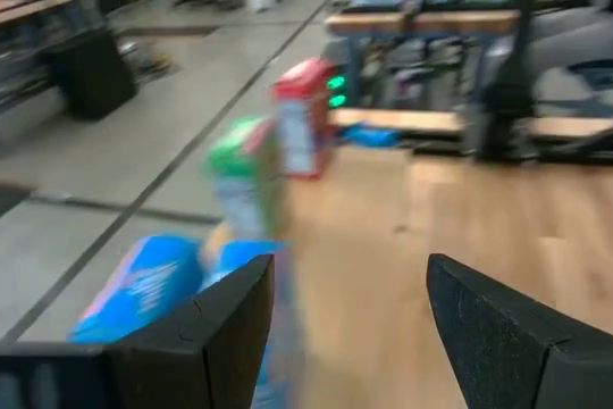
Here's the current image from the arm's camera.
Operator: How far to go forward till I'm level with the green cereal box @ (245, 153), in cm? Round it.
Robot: 19
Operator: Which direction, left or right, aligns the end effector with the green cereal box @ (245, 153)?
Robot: left
